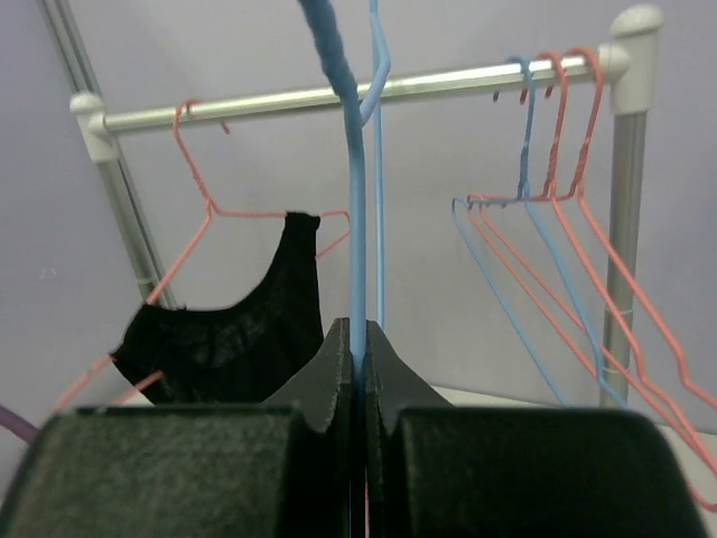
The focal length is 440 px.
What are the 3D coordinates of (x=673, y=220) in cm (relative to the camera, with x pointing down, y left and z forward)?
(-6.4, -37.1, 51.8)

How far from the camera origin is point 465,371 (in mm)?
741

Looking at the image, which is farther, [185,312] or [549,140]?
[549,140]

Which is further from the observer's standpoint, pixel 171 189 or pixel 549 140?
pixel 171 189

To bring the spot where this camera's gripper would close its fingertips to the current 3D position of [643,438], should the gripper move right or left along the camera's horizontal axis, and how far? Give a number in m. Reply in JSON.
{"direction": "right", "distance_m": 0.023}

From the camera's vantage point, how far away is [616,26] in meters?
0.288

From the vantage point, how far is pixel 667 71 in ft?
1.510

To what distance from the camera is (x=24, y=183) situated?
705 millimetres

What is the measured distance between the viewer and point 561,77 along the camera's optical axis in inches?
12.08

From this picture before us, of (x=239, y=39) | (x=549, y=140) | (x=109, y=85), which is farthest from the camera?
(x=109, y=85)

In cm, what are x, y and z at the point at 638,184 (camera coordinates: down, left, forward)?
(-6.7, -20.7, 32.7)

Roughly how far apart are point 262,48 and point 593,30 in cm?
42.8

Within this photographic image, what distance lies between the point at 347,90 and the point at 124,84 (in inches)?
32.59

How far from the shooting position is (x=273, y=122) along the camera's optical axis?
2.189 feet

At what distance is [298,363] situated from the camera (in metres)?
0.535

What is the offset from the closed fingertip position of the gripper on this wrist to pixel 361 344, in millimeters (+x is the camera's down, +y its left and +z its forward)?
(0, -1, -30)

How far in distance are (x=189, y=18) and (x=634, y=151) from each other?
636 mm

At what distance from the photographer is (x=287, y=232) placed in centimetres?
51.1

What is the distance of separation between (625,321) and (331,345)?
34.3cm

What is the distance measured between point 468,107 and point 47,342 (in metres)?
0.787

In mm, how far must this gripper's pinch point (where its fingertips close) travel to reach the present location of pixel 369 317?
612

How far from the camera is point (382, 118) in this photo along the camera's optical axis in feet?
1.951

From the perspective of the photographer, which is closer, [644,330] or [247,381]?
[247,381]

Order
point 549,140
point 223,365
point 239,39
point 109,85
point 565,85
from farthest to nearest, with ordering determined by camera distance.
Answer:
point 109,85 → point 239,39 → point 549,140 → point 223,365 → point 565,85

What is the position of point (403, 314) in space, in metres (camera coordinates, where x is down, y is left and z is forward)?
(0.068, -0.069, 0.738)

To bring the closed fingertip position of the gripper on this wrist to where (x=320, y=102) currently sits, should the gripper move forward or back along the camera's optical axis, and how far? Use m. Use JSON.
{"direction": "forward", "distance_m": 0.215}

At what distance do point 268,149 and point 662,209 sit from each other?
0.551 meters
